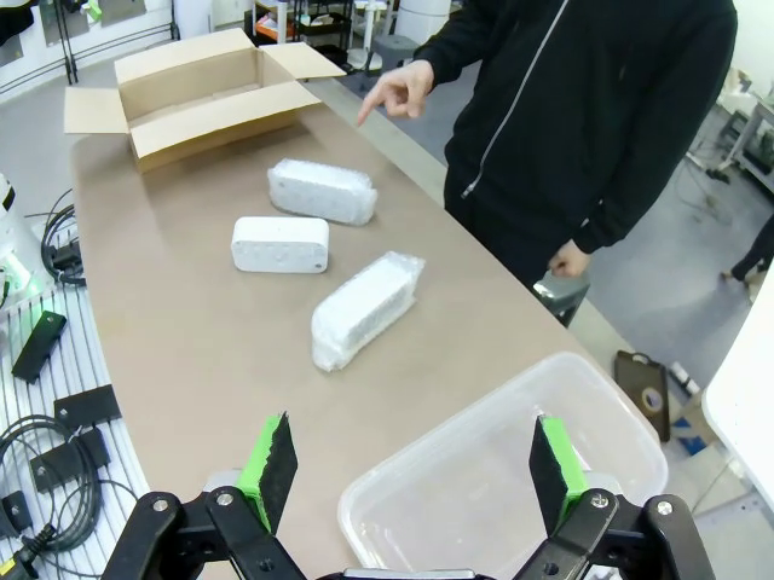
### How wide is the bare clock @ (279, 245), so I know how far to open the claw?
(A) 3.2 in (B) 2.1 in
(A) 3.2 in

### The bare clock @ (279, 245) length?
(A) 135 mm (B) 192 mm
(A) 135 mm

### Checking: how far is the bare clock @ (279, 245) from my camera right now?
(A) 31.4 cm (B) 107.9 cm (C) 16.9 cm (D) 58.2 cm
(D) 58.2 cm

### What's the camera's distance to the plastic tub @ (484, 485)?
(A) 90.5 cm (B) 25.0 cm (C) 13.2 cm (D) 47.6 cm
(D) 47.6 cm

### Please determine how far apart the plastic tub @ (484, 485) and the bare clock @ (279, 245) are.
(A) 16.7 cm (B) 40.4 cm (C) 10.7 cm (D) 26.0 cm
(B) 40.4 cm

